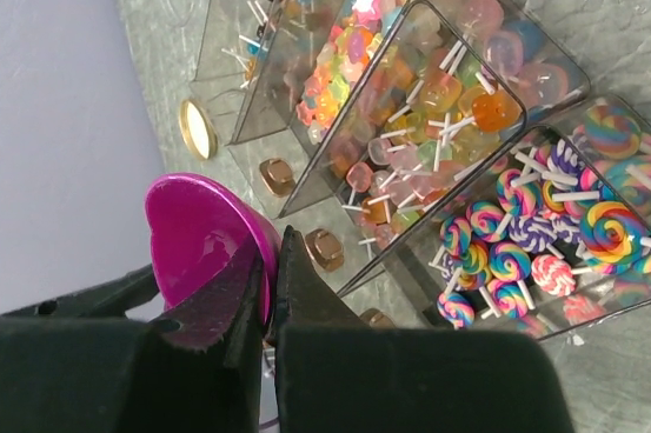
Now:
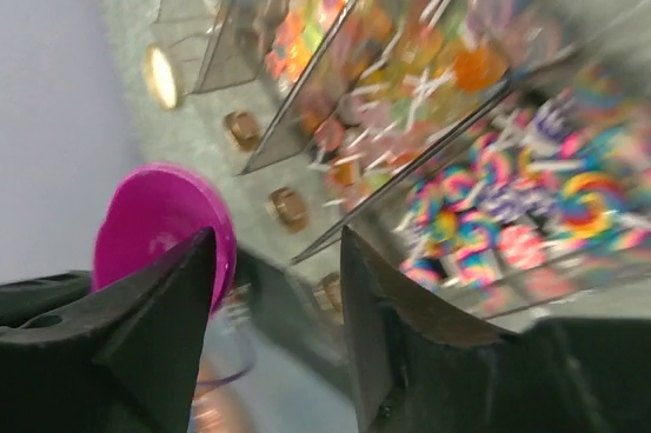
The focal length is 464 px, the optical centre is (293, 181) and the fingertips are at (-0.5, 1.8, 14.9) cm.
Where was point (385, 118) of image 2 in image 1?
[412, 159]
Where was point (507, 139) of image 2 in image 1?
[529, 174]
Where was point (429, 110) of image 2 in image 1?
[453, 150]
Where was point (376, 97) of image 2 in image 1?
[402, 140]
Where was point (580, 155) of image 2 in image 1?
[597, 186]
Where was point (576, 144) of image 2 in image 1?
[592, 176]
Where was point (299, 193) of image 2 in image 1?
[333, 234]
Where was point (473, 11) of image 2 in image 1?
[487, 61]
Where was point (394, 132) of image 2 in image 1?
[422, 172]
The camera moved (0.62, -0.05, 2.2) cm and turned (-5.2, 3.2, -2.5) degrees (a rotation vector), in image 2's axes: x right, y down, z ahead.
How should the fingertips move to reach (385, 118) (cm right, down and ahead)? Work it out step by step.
In image 1: (412, 159)
Lens distortion: small
Corrected for the turn = (412, 159) rotated by (5.2, -3.2, 2.5) degrees = (387, 122)
Parallax in y = 122 - 118 = 4 px, too small to triangulate
Depth by eye ≈ 29.0 cm
Right of the camera = (x - centre x) * depth / focal length = (385 - 293) * 29.0 / 464 = 5.8 cm
Down from the camera = (y - centre y) * depth / focal length = (118 - 181) * 29.0 / 464 = -3.9 cm
Offset = (right, down, depth) - fingertips = (5.8, -3.9, 29.0) - (-0.5, 1.8, 14.9) = (6.3, -5.7, 14.1) cm
Between the fingers? no
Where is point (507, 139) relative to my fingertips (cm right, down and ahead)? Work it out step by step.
In image 1: (529, 174)
Lens distortion: small
Corrected for the turn = (529, 174) rotated by (5.2, -3.2, 2.5) degrees = (499, 142)
Parallax in x = 499 - 507 = -8 px, too small to triangulate
Depth by eye ≈ 21.8 cm
Right of the camera = (x - centre x) * depth / focal length = (507 - 293) * 21.8 / 464 = 10.1 cm
Down from the camera = (y - centre y) * depth / focal length = (139 - 181) * 21.8 / 464 = -2.0 cm
Offset = (right, down, depth) - fingertips = (10.1, -2.0, 21.8) - (-0.5, 1.8, 14.9) = (10.6, -3.8, 6.9) cm
Between the fingers? no
